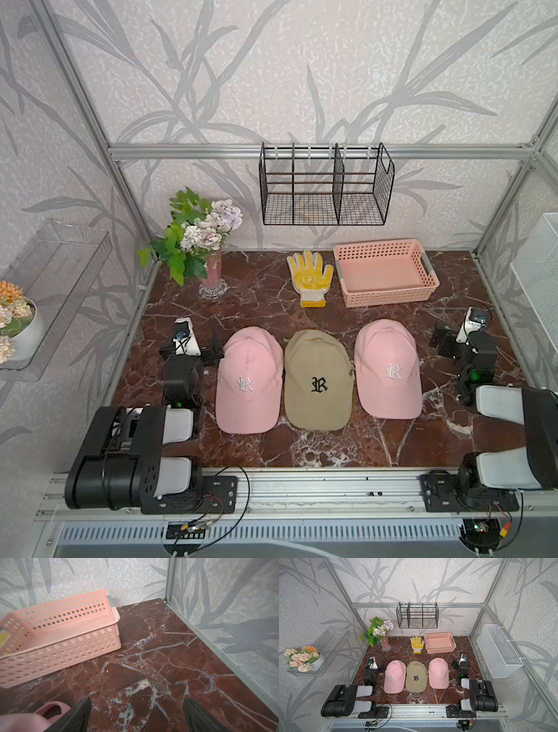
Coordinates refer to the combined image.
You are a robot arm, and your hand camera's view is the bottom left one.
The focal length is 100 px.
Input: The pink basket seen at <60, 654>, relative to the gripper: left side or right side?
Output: left
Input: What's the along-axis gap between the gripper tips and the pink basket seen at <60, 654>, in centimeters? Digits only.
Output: 11.5
